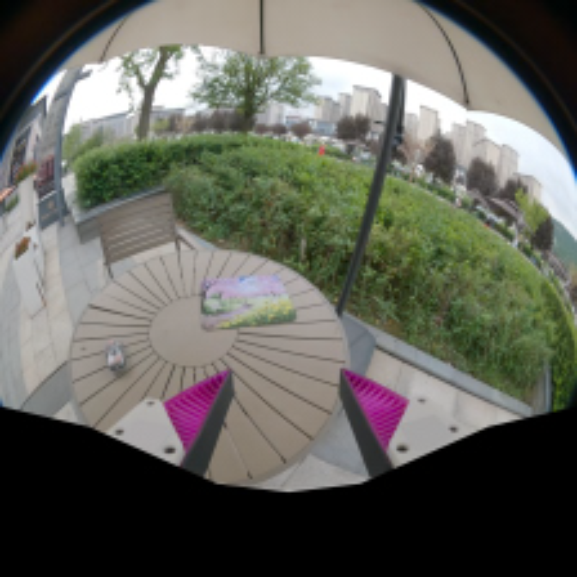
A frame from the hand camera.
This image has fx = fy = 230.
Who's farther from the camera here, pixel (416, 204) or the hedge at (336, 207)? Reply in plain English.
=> It would be the hedge at (336, 207).
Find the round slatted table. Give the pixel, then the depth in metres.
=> (155, 387), 0.39 m
